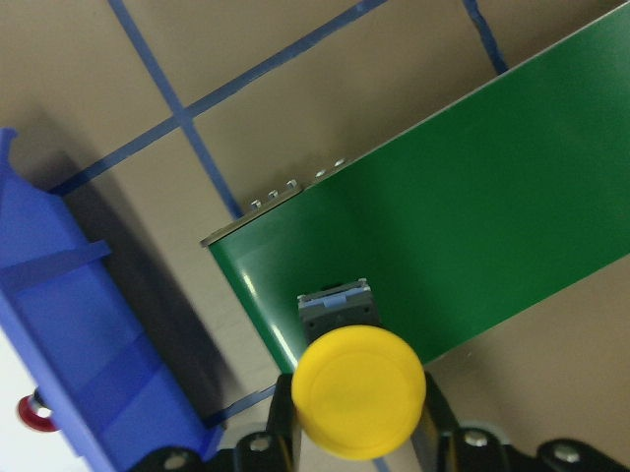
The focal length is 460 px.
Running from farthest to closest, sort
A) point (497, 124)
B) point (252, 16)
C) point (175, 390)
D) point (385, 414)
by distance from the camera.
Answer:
point (175, 390)
point (252, 16)
point (497, 124)
point (385, 414)

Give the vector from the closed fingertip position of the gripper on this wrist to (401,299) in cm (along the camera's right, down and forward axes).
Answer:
(4.0, -1.7, 13.0)

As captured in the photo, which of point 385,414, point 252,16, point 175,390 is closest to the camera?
point 385,414

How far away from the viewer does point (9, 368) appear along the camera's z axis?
0.352 metres

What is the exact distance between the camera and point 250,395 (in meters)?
0.384

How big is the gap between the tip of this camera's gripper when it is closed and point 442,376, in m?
0.246

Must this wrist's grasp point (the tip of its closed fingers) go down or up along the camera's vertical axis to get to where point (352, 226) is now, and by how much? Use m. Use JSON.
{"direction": "up", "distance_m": 0.064}

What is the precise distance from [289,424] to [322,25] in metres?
0.307

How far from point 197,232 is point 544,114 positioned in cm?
26.2

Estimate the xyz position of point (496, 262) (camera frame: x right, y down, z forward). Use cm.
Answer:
(11.2, 1.7, 28.7)

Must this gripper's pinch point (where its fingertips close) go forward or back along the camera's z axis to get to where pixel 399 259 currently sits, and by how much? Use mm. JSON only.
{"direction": "forward", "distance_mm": 126}

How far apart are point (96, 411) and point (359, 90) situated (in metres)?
0.282

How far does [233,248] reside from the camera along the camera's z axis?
287 millimetres

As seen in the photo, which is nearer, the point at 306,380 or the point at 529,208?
the point at 306,380

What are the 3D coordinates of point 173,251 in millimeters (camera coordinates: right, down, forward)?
(-118, 13, 369)

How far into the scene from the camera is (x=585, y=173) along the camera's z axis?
0.917ft

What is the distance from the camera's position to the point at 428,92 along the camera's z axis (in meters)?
0.353

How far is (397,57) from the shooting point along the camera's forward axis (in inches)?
13.77

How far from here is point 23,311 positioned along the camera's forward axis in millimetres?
247

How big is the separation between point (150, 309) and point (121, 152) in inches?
5.05

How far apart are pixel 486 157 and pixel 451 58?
11.3 centimetres

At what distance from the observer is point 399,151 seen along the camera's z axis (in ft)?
0.916

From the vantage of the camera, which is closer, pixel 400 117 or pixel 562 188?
pixel 562 188

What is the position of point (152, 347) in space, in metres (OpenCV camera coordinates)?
(-0.137, 0.092, 0.372)

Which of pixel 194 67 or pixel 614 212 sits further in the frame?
pixel 194 67

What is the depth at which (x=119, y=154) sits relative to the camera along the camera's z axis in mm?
360

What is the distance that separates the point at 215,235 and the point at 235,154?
0.091 m
